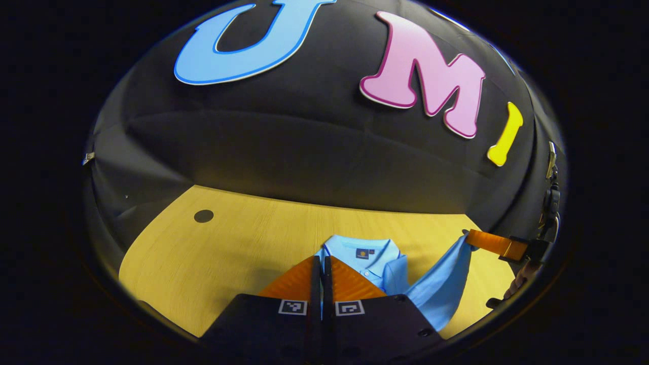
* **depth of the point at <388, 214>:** 18.2in
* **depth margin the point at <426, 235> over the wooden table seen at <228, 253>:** 4.9in
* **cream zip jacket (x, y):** no cream zip jacket in view
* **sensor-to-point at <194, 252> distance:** 8.7in
